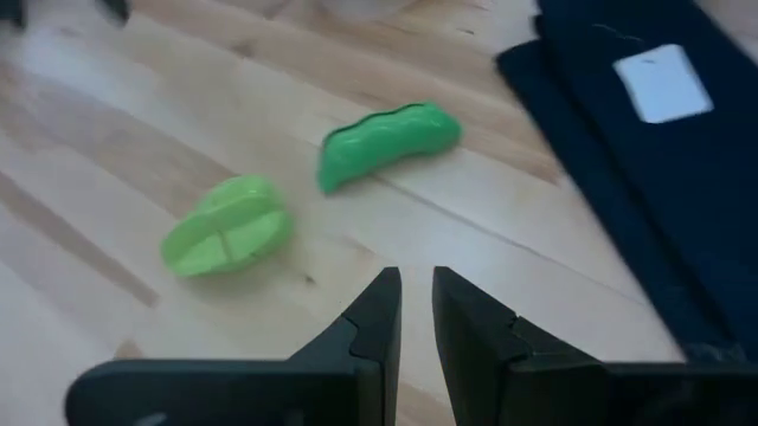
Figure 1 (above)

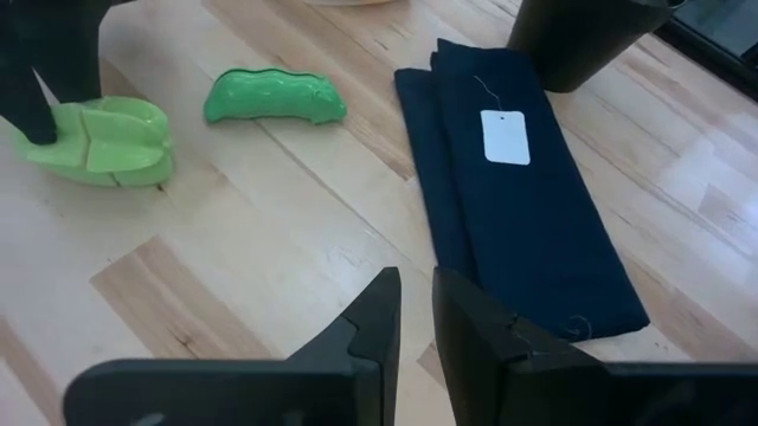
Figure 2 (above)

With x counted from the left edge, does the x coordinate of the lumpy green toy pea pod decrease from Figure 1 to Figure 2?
yes
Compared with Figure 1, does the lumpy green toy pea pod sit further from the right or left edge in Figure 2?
right
